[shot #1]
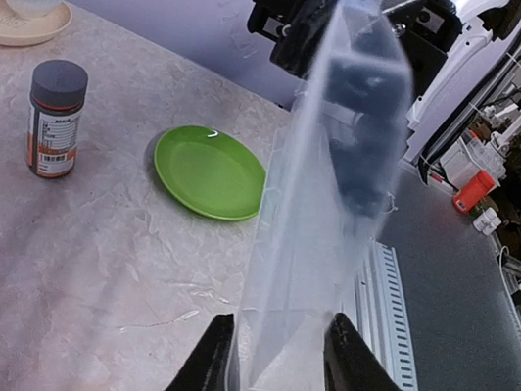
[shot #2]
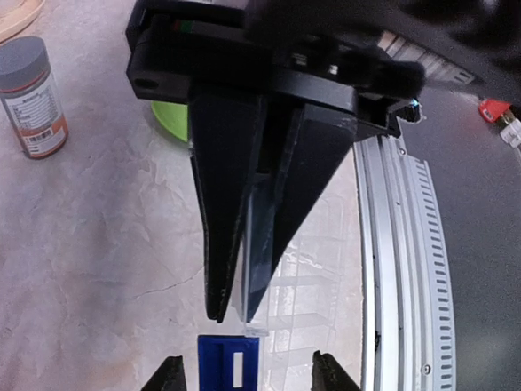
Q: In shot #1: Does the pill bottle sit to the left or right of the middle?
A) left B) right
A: A) left
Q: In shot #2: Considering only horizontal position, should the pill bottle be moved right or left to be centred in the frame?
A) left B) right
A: B) right
